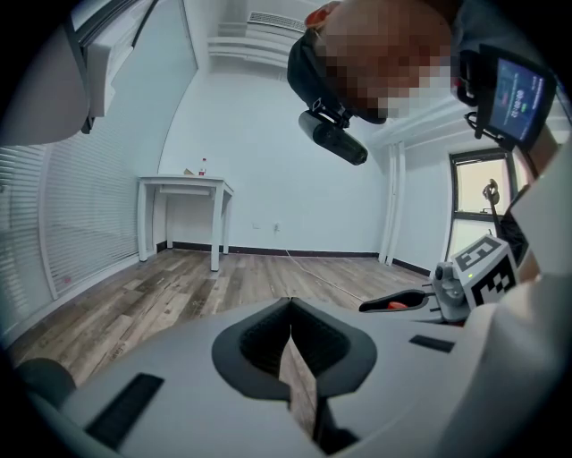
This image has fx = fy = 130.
Need to know how much deeper the spot at (x=266, y=164) is than the spot at (x=297, y=278). Report lengths in cm. Roughly is fine. Answer in JSON.
=> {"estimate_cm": 44}
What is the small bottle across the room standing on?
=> The small bottle is standing on the white table.
Check whether the spot at (x=164, y=252) lies at a greater depth than the white table @ (x=183, y=189). Answer in JSON.
=> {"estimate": true}
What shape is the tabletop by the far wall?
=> Flat and rectangular
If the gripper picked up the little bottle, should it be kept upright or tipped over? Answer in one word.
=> Upright
How far is the spot at (x=240, y=216) from where the picture was taken (cm)? Roughly is fine. Answer in JSON.
=> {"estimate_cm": 157}
